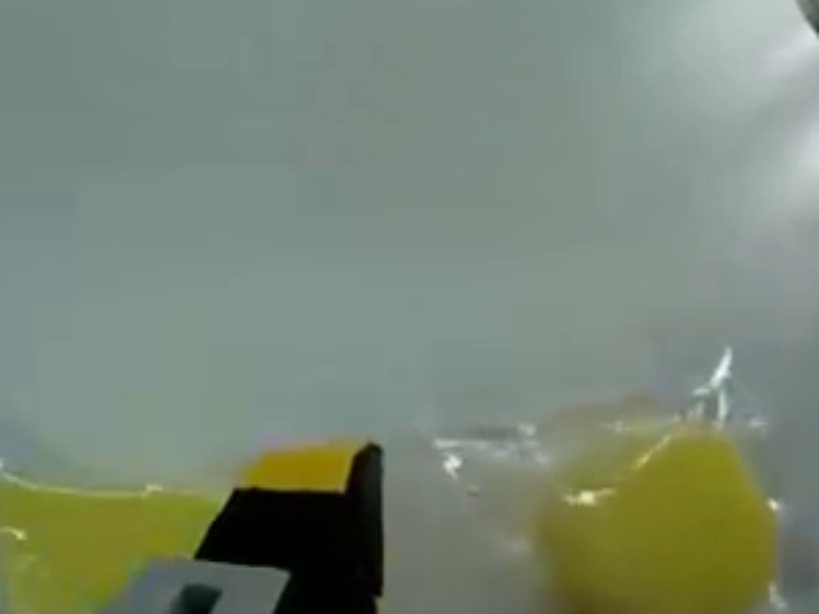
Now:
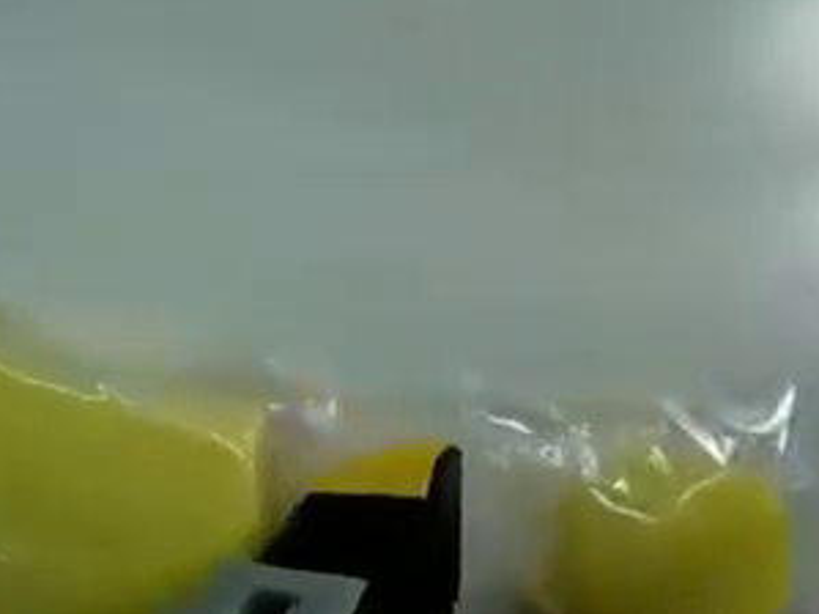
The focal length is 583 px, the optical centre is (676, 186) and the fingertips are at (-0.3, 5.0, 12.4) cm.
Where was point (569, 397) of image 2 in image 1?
[542, 411]
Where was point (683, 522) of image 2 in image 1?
[640, 485]
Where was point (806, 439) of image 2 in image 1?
[759, 391]
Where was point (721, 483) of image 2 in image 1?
[672, 444]
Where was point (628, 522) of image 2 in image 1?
[597, 491]
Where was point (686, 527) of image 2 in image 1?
[644, 489]
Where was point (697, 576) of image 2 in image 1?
[666, 531]
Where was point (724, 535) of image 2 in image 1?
[689, 484]
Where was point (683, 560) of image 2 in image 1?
[648, 518]
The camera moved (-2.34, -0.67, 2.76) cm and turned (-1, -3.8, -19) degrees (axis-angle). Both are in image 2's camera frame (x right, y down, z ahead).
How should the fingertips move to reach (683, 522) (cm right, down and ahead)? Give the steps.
In image 1: (640, 485)
Lens distortion: too large to triangulate
Estimated depth ≈ 13.5 cm
Right of the camera ≈ 0.2 cm
Down from the camera ≈ 8.8 cm
Offset = (right, down, depth) - fingertips = (0.2, 8.8, 13.5) - (-0.3, 5.0, 12.4) = (0.5, 3.8, 1.1) cm
If I closed now, would that point be between the fingertips? no
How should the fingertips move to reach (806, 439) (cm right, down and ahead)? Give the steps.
In image 1: (759, 391)
Lens distortion: too large to triangulate
Estimated depth ≈ 27.6 cm
Right of the camera ≈ 6.7 cm
Down from the camera ≈ 13.1 cm
Offset = (right, down, depth) - fingertips = (6.7, 13.1, 27.6) - (-0.3, 5.0, 12.4) = (7.0, 8.1, 15.2) cm
If I closed now, would that point be between the fingertips? no
